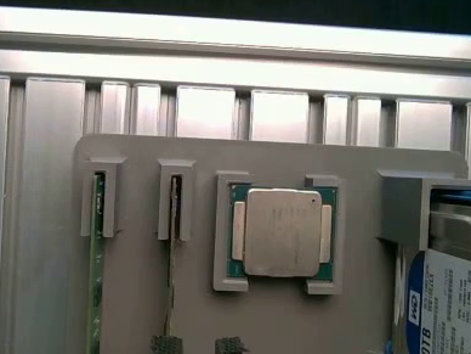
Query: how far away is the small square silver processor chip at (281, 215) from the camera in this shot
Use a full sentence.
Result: Looking through the camera, the small square silver processor chip at (281, 215) is about 9 in away.
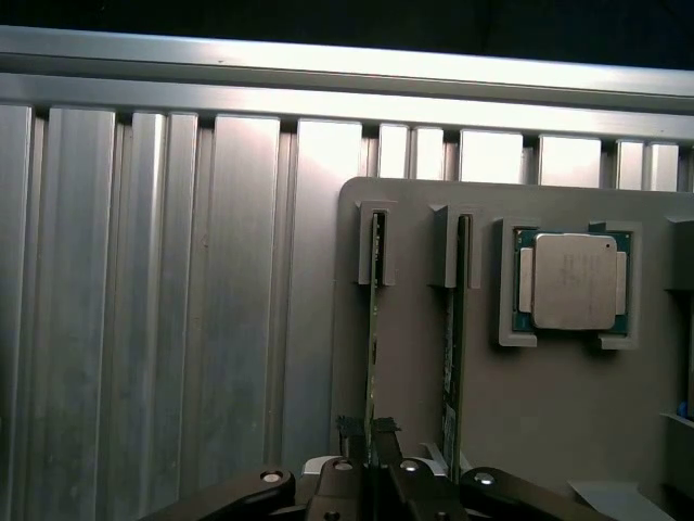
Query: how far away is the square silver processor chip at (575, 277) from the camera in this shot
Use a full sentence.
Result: Looking through the camera, the square silver processor chip at (575, 277) is about 8 in away.
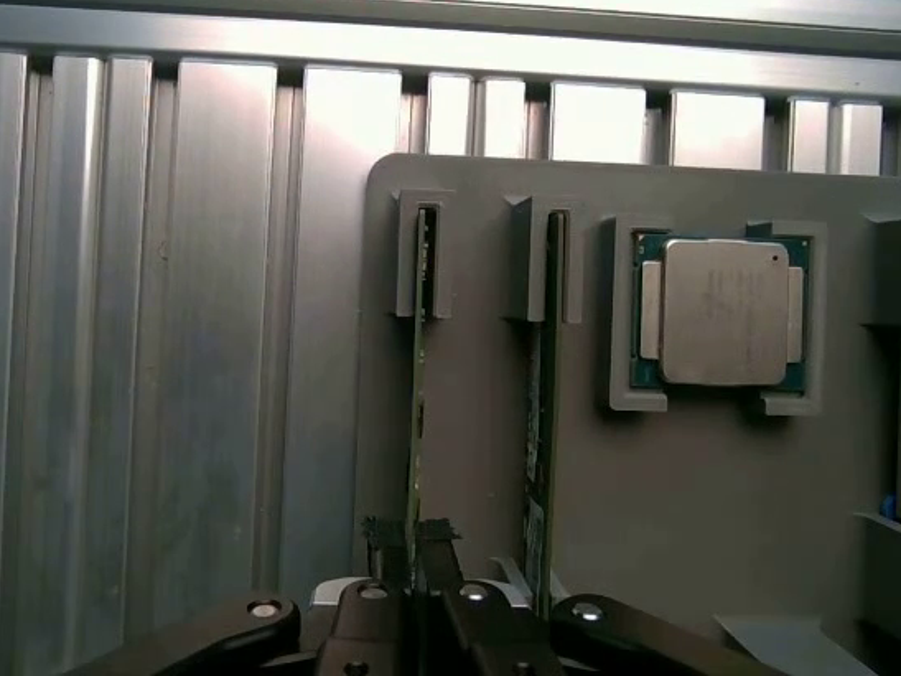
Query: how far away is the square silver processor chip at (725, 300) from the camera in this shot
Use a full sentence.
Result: Looking through the camera, the square silver processor chip at (725, 300) is about 8 in away.
